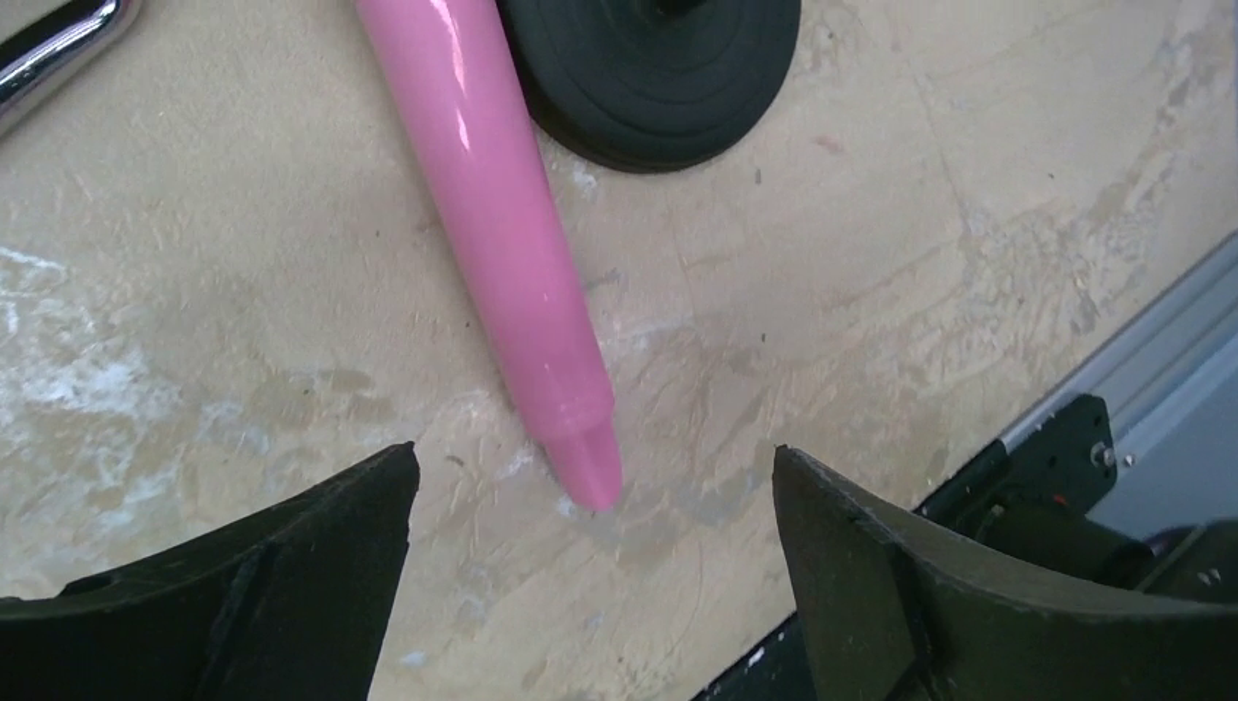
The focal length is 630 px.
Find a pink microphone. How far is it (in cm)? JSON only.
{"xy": [435, 37], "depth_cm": 15.3}
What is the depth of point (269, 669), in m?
0.085
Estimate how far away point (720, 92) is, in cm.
21.3
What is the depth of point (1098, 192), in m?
0.327
